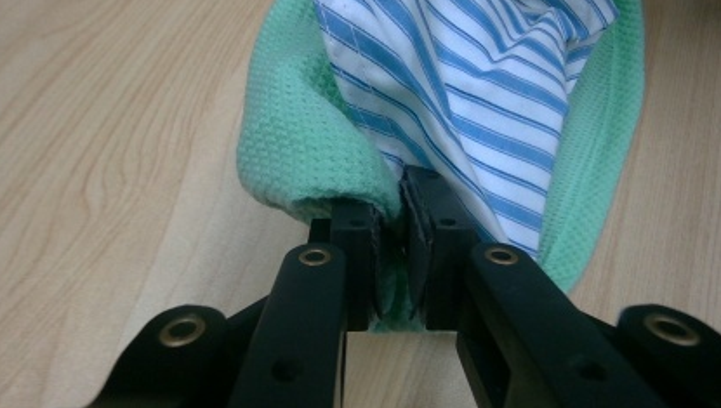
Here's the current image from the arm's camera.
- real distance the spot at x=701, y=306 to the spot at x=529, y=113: 103 mm
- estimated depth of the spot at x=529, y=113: 109 mm
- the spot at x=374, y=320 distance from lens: 91 mm
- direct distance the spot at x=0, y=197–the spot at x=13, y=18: 98 mm
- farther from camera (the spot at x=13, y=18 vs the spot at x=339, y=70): the spot at x=13, y=18
